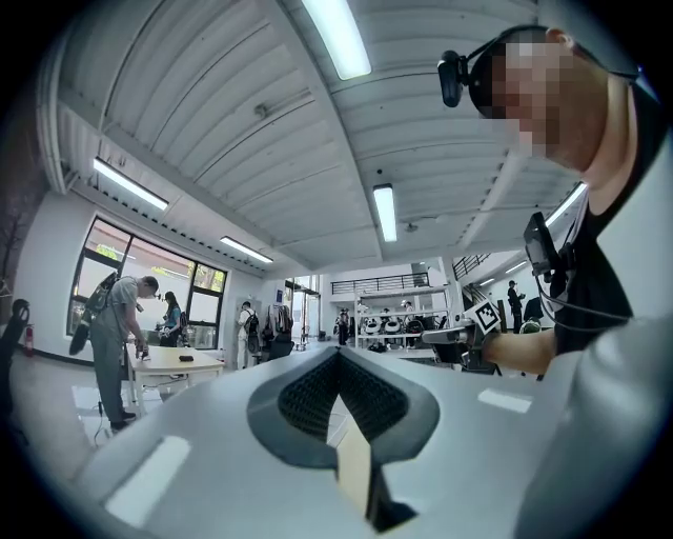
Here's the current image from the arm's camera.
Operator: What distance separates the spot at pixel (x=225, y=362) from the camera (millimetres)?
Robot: Looks like 3066 mm.
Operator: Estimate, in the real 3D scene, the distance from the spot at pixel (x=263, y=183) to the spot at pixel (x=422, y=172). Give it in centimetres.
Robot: Roughly 192.8 cm in a straight line.
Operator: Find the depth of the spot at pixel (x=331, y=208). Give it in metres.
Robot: 2.264 m from the camera.
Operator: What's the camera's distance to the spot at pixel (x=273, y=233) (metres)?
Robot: It's roughly 2.847 m from the lens.
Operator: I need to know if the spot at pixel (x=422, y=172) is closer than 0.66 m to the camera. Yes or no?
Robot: No.
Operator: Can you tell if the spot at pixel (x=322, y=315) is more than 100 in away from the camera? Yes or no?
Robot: Yes.
